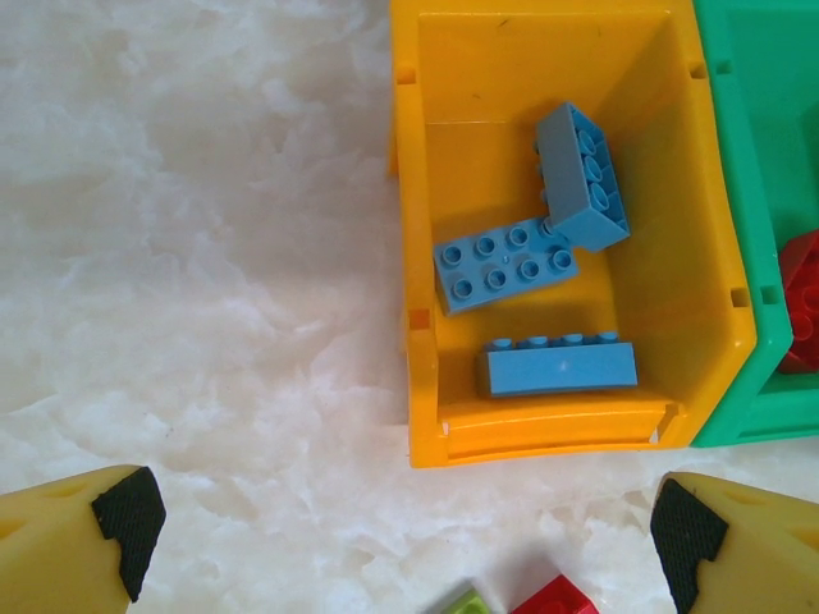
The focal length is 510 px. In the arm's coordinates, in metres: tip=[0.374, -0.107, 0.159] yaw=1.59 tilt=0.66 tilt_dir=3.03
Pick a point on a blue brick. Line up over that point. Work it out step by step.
Blue brick: pixel (586, 211)
Spot straight below the gripper: (374, 446)
Error right in the image ≈ 0.084 m
Error up in the image ≈ 0.096 m
Image right, in the arm's axes = (cos(yaw), sin(yaw)) = (cos(1.59), sin(1.59)) = (-0.019, 1.000)
Image up, in the arm's axes = (-sin(yaw), cos(yaw)) = (-1.000, -0.019)
Move = error right · image right + error up · image up = 0.084 · (-0.019, 1.000) + 0.096 · (-1.000, -0.019) = (-0.098, 0.082) m
Goal = tip + move = (0.374, -0.107) + (-0.098, 0.082) = (0.276, -0.025) m
Length of the move = √((-0.098)² + 0.082²) = 0.128 m
Lined up to begin with (within 0.02 m)? 0.128 ≥ 0.02, so no
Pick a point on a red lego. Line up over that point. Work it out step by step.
Red lego: pixel (800, 255)
Spot straight below the gripper: (374, 446)
Error right in the image ≈ 0.200 m
Error up in the image ≈ 0.089 m
Image right, in the arm's axes = (cos(yaw), sin(yaw)) = (cos(1.59), sin(1.59)) = (-0.019, 1.000)
Image up, in the arm's axes = (-sin(yaw), cos(yaw)) = (-1.000, -0.019)
Move = error right · image right + error up · image up = 0.200 · (-0.019, 1.000) + 0.089 · (-1.000, -0.019) = (-0.093, 0.198) m
Goal = tip + move = (0.374, -0.107) + (-0.093, 0.198) = (0.281, 0.091) m
Length of the move = √((-0.093)² + 0.198²) = 0.219 m
Lined up to begin with (within 0.02 m)? 0.219 ≥ 0.02, so no
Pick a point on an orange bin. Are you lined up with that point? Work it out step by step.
Orange bin: pixel (484, 67)
Spot straight below the gripper: (374, 446)
Error right in the image ≈ 0.043 m
Error up in the image ≈ 0.162 m
Image right, in the arm's axes = (cos(yaw), sin(yaw)) = (cos(1.59), sin(1.59)) = (-0.019, 1.000)
Image up, in the arm's axes = (-sin(yaw), cos(yaw)) = (-1.000, -0.019)
Move = error right · image right + error up · image up = 0.043 · (-0.019, 1.000) + 0.162 · (-1.000, -0.019) = (-0.163, 0.040) m
Goal = tip + move = (0.374, -0.107) + (-0.163, 0.040) = (0.211, -0.067) m
Length of the move = √((-0.163)² + 0.040²) = 0.168 m
Lined up (within 0.02 m)? 0.168 ≥ 0.02, so no
